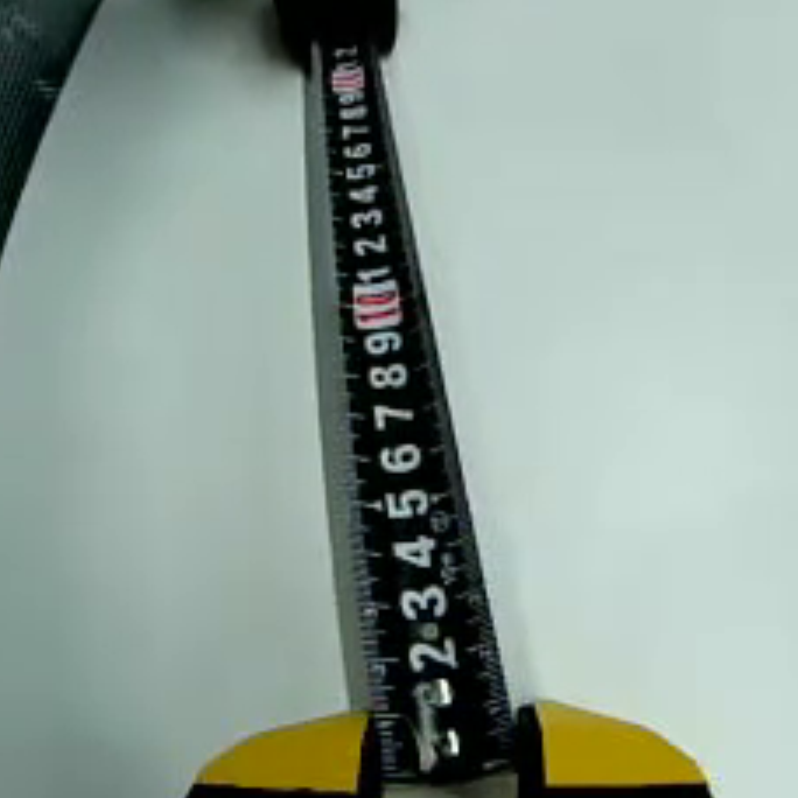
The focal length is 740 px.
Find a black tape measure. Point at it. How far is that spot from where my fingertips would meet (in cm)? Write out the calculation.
Where the fingertips would meet: at (472, 684), depth ~ 12.5 cm
Black tape measure: at (439, 701), depth ~ 11.7 cm
Forward = object depth - fingertip depth = 11.7 - 12.5 = -0.8 cm
Right of the fingertips ~ -0.6 cm
Down from the fingertips ~ -0.1 cm
Straight-line distance = sqrt(forward**2 + right**2 + down**2) = sqrt((-0.8)**2 + (-0.6)**2 + (-0.1)**2) = 1.0 cm
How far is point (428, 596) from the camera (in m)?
0.131
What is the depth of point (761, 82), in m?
0.226
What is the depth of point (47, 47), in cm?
30.5
